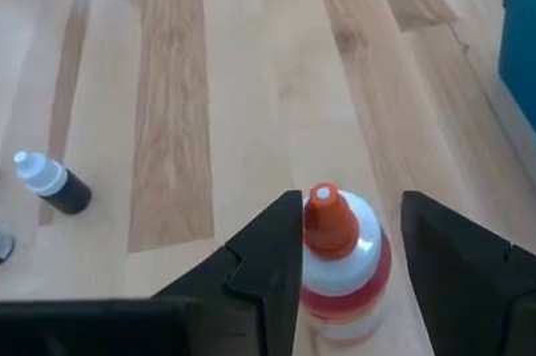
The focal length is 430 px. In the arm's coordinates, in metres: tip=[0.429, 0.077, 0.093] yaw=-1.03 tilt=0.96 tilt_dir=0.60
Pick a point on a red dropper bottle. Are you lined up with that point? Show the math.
Red dropper bottle: pixel (339, 261)
Where the gripper would land if it went straight down: (352, 206)
Error right in the picture ≈ -0.004 m
Error up in the picture ≈ -0.010 m
Picture right, in the arm's axes = (cos(yaw), sin(yaw)) = (cos(-1.03), sin(-1.03)) = (0.515, -0.857)
Picture up, in the arm's axes = (-sin(yaw), cos(yaw)) = (0.857, 0.515)
Move = error right × picture right + error up × picture up = -0.004 × (0.515, -0.857) + (-0.010) × (0.857, 0.515) = (-0.011, -0.002) m
Goal = tip + move = (0.429, 0.077) + (-0.011, -0.002) = (0.418, 0.075) m
Distance to move = √((-0.011)² + (-0.002)²) = 0.011 m
Lined up (within 0.02 m)? 0.011 < 0.02, so yes
